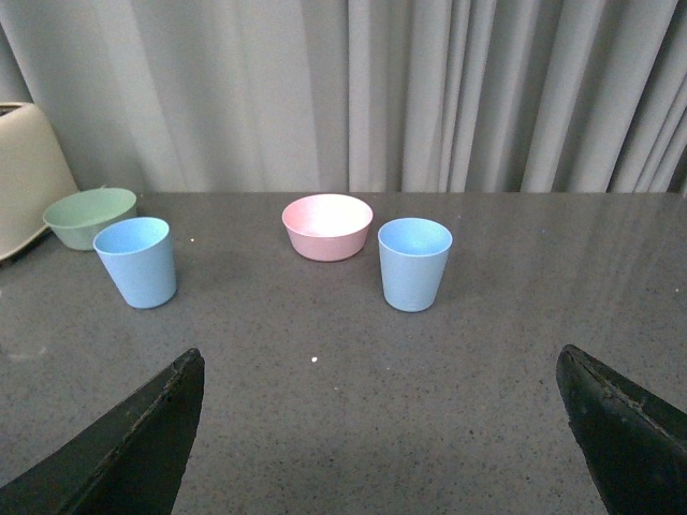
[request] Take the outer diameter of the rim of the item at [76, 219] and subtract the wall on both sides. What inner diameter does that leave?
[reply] 0.112 m
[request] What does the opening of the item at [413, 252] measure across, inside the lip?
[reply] 0.072 m
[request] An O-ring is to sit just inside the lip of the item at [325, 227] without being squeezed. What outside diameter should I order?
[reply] 0.113 m
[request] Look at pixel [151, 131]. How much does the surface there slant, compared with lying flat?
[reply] 86°
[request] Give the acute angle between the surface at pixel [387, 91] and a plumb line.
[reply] 4°
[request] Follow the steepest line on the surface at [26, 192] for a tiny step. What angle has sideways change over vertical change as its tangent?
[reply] 3°
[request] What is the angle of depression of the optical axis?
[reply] 33°
